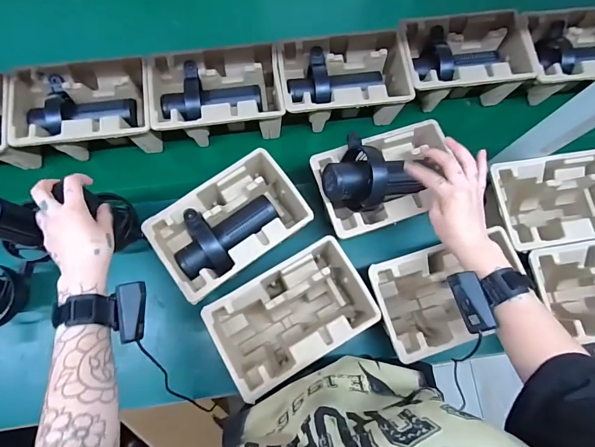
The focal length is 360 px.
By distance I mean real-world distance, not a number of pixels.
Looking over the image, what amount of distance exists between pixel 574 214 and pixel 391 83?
40.5 centimetres

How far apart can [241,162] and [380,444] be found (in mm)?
435

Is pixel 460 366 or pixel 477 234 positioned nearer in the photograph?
pixel 477 234

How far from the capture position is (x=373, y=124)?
720mm

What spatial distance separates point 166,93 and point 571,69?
73.3 centimetres

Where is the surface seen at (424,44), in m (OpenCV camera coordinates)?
(0.238, -0.334, 0.674)

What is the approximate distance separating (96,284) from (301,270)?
0.28 metres

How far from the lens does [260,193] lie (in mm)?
603

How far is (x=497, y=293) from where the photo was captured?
42.9 centimetres

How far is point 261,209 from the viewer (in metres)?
0.59

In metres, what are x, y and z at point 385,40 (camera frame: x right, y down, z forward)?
(0.160, -0.334, 0.658)

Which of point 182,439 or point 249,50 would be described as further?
point 182,439

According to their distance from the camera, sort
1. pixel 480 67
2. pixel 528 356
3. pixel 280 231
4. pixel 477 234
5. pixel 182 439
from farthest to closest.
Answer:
pixel 182 439 > pixel 480 67 > pixel 280 231 > pixel 477 234 > pixel 528 356

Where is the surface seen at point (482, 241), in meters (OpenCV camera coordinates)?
(0.242, 0.024, 0.472)

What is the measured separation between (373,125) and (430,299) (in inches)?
13.82

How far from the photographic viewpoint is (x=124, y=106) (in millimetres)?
636

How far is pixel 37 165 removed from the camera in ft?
2.22

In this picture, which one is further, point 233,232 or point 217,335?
point 233,232

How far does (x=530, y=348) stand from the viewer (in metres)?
0.40

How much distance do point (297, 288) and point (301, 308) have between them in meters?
0.08

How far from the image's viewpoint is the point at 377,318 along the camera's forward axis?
0.52 meters

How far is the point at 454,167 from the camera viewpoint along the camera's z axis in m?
0.47

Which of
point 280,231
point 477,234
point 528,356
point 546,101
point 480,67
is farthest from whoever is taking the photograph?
point 546,101
